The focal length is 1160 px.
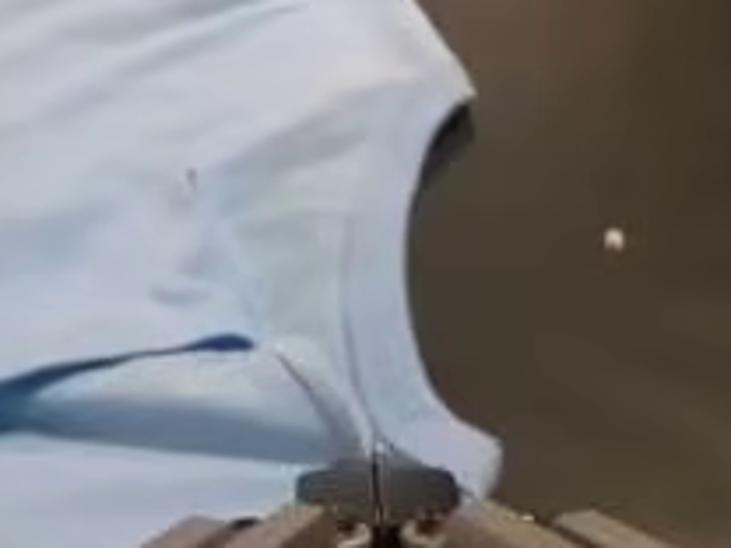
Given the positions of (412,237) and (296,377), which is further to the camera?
(412,237)

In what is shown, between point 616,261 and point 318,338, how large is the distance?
8.3 centimetres

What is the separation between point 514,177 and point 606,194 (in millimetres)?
26

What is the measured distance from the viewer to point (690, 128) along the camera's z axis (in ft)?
1.128

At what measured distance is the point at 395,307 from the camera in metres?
0.285

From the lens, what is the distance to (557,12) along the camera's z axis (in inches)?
15.69

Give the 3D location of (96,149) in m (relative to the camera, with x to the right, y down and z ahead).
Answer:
(-0.083, -0.039, 0.352)

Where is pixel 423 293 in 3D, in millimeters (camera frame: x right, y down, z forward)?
(15, 5, 302)

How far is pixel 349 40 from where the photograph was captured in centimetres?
38.5

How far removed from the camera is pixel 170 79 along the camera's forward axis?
37.9 centimetres

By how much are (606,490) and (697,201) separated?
10.2cm

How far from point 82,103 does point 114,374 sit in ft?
0.447

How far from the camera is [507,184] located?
333 millimetres

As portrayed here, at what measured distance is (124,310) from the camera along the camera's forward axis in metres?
0.292

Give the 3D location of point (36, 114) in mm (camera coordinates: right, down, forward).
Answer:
(-108, -52, 372)

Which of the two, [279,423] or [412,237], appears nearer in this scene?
[279,423]

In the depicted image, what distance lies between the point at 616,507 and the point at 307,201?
121 mm

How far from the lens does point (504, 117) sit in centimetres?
35.6

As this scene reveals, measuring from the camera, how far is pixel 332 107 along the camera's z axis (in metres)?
0.355
